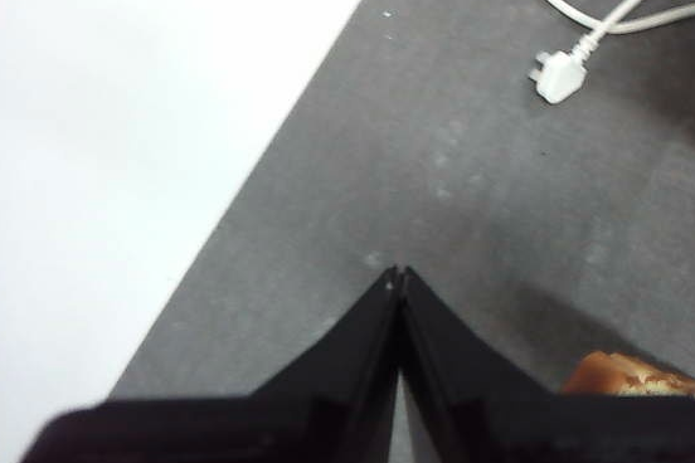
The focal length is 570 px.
**Question:** I need to point straight at the crust at 633,376. How much left/right, how much up/down? No need to be exact.
**Answer:** 103 mm right / 104 mm down

**Question:** What is the depth gap between the gripper fingertips and the crust at 633,376, along the approach direction only? No need to be exact.
**Answer:** around 102 mm

